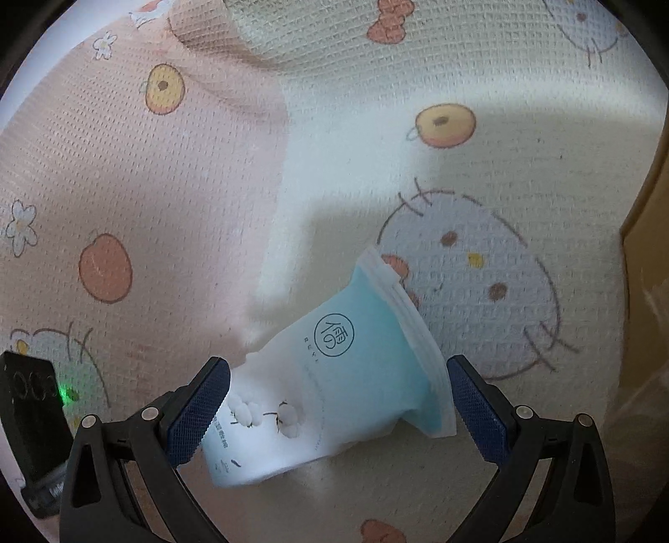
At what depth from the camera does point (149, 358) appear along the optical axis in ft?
0.647

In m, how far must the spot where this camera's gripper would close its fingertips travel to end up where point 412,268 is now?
0.066

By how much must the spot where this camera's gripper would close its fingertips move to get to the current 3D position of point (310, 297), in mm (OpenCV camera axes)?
(-20, -25, 58)

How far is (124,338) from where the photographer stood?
18.2cm

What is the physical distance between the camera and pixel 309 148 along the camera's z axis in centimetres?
23.8

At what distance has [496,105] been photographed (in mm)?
138

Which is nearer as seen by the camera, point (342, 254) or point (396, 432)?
point (396, 432)

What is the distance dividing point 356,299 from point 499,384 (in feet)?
0.282

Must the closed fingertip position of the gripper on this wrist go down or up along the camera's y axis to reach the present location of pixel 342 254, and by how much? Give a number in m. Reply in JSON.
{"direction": "up", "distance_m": 0.056}

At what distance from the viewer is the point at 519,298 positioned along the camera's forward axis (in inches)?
4.25

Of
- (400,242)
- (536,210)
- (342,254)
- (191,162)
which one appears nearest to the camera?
(536,210)

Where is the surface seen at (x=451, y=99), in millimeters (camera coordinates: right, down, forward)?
(98, -156, 162)

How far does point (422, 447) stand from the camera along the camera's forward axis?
0.374ft

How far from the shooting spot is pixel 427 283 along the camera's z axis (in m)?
0.141

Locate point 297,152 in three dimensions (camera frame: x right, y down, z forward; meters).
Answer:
(-0.041, -0.136, 0.243)

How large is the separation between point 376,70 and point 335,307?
0.217 meters

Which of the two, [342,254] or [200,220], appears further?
[200,220]

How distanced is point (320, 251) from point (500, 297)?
0.429 feet

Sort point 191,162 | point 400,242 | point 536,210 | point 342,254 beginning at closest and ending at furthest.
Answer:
point 536,210, point 400,242, point 342,254, point 191,162

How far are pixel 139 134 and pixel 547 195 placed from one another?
14.14 inches

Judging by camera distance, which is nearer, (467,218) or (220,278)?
(467,218)

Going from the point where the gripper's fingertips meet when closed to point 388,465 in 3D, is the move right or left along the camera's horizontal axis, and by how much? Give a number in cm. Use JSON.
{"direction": "right", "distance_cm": 2.9}

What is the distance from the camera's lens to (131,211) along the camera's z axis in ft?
0.612

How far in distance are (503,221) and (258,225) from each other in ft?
0.706

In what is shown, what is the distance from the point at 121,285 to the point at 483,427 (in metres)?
0.287

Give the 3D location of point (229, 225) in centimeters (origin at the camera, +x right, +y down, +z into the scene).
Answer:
(-11.0, -5.8, 24.2)

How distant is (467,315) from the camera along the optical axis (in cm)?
12.3
